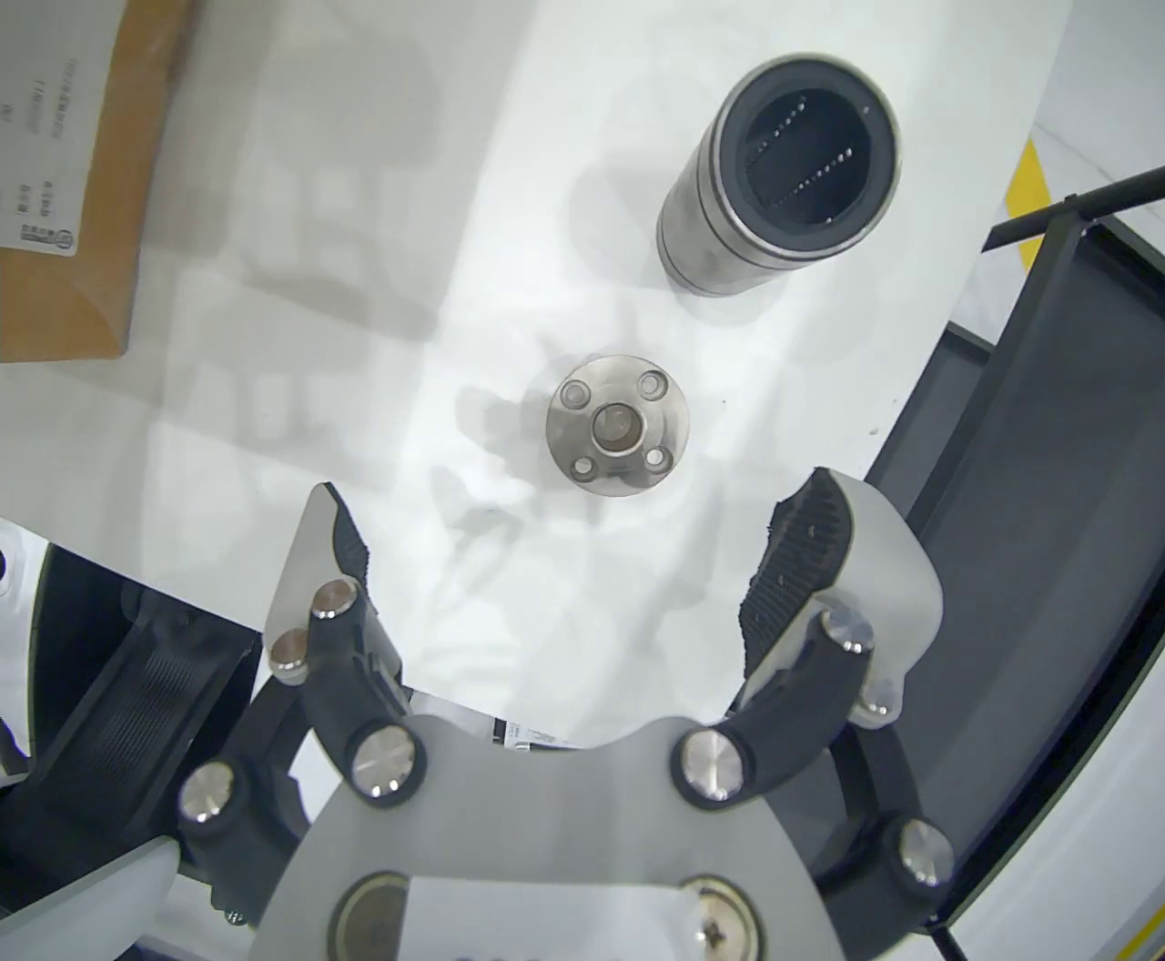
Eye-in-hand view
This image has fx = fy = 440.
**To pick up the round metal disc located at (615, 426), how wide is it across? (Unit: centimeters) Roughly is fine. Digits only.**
6

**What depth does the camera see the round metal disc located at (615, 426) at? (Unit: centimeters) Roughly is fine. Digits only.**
17

